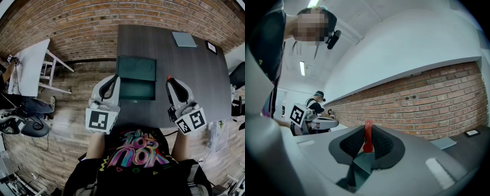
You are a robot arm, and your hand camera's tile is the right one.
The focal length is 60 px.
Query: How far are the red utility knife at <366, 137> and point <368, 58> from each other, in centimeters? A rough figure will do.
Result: 93 cm
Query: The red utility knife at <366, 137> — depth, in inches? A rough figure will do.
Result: 4 in
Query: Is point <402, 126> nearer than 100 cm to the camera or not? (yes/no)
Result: yes
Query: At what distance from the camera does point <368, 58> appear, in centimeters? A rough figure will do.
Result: 77 cm
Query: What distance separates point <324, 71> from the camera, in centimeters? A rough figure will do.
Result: 255 cm
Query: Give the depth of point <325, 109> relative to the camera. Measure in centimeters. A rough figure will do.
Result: 282 cm
